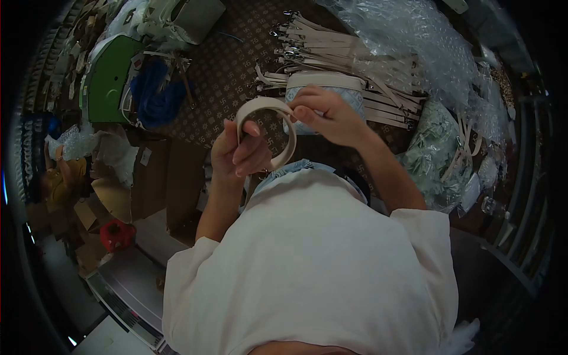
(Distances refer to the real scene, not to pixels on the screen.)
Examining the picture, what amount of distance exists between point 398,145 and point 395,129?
4.8cm

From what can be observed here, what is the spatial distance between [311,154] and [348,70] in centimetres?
26.9

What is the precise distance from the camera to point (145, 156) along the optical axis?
729 mm

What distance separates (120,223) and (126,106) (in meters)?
1.890

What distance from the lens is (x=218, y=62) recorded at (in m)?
0.508

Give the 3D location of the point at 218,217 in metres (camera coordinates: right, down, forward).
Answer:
(-0.112, 0.069, 0.298)

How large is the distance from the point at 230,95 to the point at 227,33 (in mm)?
262

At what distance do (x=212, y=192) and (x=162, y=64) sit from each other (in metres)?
0.633

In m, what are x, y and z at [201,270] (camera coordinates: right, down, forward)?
(-0.103, 0.116, 0.190)

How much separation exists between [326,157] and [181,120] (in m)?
0.522

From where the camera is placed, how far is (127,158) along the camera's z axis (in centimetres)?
98.3

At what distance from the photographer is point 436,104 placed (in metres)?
0.378

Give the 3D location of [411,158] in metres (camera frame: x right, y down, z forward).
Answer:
(0.366, -0.056, 0.424)

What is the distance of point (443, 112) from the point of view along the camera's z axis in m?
0.366

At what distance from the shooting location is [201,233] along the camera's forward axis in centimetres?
31.9

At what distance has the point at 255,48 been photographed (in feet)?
1.578

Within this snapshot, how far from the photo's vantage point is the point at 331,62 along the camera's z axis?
42.3 centimetres

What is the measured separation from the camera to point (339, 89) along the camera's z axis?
39.7cm
